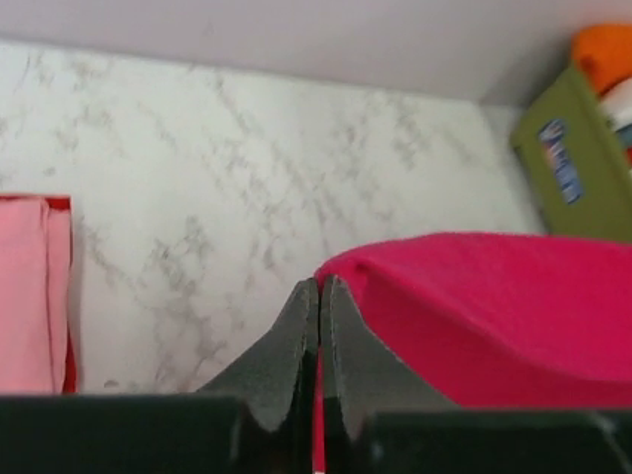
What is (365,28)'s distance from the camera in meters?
0.725

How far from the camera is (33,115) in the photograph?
620 mm

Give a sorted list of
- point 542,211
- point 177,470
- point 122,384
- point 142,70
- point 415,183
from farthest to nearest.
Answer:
point 542,211
point 415,183
point 142,70
point 122,384
point 177,470

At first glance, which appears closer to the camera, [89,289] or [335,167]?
[89,289]

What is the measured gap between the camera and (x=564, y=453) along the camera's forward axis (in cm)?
3.2

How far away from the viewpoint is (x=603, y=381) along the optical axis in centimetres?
19.6

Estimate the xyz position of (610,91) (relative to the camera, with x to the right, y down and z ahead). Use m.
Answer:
(0.393, -0.195, 0.760)

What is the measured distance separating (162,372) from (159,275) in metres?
0.097

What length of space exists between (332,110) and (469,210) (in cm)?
23.1

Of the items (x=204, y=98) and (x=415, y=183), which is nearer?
(x=204, y=98)

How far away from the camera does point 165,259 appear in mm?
600

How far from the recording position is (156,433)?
0.109 feet

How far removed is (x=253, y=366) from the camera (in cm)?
8.9

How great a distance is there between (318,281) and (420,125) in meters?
0.730

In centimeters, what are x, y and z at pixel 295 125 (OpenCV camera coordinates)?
(-2.7, -14.4, 74.9)

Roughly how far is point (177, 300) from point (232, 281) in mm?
62

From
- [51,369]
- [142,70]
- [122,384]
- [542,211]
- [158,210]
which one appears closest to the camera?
[51,369]

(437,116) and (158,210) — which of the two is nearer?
(158,210)

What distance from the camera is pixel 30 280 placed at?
0.450m

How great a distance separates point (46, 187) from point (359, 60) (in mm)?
424

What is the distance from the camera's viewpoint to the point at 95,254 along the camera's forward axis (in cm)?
57.5

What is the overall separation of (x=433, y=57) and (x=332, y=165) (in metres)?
0.219

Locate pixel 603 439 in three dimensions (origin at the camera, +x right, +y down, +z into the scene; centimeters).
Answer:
(1.6, 1.1, 3.2)
